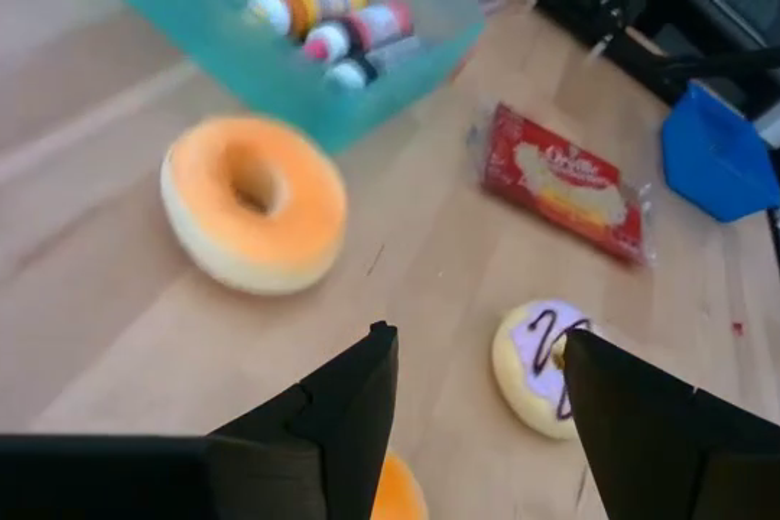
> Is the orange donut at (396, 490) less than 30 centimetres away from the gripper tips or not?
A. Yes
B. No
A. Yes
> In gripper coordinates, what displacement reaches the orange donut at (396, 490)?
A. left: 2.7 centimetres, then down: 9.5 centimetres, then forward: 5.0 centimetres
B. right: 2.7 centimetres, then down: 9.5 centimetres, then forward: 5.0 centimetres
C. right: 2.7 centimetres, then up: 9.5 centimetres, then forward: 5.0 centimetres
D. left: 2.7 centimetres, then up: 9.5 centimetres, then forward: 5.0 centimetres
A. left: 2.7 centimetres, then down: 9.5 centimetres, then forward: 5.0 centimetres
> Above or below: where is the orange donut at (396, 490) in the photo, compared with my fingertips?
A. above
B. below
B. below
